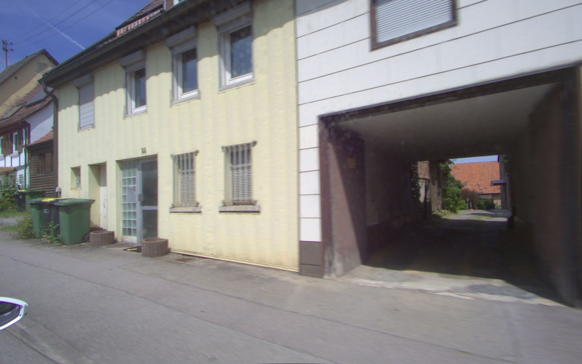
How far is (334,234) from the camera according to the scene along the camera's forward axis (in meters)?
4.54

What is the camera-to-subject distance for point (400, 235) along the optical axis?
331 inches

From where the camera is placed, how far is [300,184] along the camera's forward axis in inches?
185

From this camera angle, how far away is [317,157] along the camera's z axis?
4614 millimetres

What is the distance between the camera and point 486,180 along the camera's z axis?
4457 centimetres

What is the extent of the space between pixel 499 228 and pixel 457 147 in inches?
182

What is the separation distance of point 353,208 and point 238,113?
267 cm

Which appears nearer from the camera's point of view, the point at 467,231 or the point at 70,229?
the point at 70,229

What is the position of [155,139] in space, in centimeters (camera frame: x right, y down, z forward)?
(-307, -104, 670)

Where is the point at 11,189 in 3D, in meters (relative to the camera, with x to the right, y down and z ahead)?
(-14.87, 0.07, 15.79)

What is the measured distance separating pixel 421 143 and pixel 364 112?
345cm

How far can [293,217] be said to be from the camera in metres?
4.80

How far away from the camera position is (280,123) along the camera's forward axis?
5000 mm

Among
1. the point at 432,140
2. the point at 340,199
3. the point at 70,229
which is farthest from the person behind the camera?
the point at 70,229

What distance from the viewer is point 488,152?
8733 millimetres

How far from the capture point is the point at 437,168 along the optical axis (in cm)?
1584

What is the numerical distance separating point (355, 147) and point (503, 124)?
2668 mm

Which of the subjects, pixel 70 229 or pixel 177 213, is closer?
pixel 177 213

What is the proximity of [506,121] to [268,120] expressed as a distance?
4.06 metres

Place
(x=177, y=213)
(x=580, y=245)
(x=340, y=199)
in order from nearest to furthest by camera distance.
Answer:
(x=580, y=245) < (x=340, y=199) < (x=177, y=213)

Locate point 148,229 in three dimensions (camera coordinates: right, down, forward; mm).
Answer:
(-3407, 959, 7120)

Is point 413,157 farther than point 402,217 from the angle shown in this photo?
Yes

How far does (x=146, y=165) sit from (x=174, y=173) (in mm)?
1244
